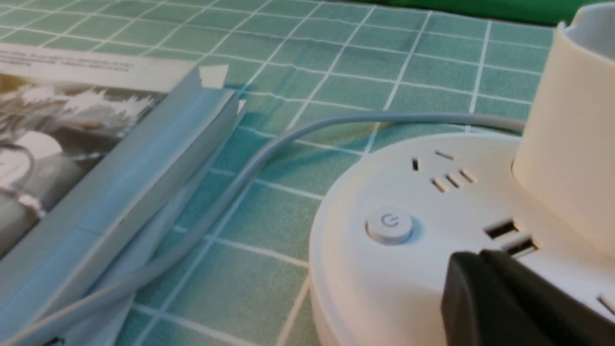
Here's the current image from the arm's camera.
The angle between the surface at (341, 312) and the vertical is 67°.
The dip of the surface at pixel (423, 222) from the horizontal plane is 1°.
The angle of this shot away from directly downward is 49°.
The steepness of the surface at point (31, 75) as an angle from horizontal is 2°.
